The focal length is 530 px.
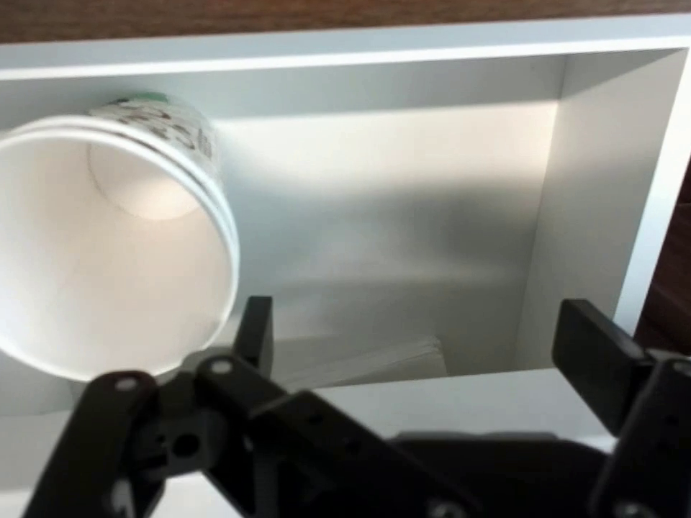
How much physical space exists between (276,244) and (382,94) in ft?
0.332

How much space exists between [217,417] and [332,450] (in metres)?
0.035

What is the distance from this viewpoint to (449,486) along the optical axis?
0.243 ft

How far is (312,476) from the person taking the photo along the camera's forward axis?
8.1 centimetres

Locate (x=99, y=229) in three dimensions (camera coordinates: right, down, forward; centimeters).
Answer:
(-11.2, -1.3, 23.4)

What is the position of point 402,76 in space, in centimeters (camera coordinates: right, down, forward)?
(2.8, -9.2, 26.9)

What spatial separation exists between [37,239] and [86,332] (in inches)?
1.58

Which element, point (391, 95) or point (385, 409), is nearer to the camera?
point (385, 409)

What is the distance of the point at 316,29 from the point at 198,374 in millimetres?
103

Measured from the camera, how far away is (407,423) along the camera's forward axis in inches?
7.93

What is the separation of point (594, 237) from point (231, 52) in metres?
0.191

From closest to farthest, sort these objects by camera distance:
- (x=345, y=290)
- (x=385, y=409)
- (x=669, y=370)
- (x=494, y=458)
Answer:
(x=494, y=458), (x=669, y=370), (x=385, y=409), (x=345, y=290)

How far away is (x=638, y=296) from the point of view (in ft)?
0.810

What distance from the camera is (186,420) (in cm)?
11.0

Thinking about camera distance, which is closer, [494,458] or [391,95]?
[494,458]

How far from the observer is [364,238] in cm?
31.0

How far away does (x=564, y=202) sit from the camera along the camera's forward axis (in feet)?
0.945

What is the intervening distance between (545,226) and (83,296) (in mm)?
245

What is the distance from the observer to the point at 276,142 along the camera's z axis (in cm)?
27.6

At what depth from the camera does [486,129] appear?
11.34 inches

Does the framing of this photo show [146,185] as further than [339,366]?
No

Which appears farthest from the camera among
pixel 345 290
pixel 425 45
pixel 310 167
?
pixel 345 290

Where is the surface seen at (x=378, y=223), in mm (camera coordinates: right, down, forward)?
(19, -21, 306)
